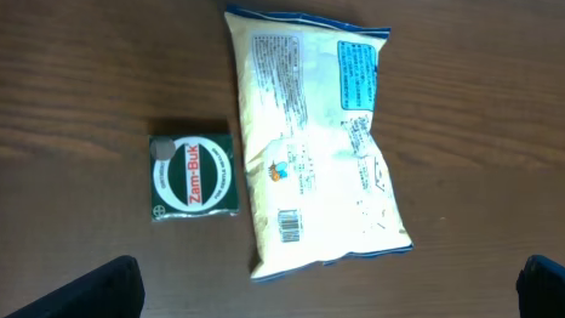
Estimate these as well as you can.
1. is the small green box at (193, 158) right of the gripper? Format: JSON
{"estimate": false}
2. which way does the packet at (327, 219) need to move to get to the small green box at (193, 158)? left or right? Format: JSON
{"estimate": "left"}
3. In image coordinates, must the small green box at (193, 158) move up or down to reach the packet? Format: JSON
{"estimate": "down"}
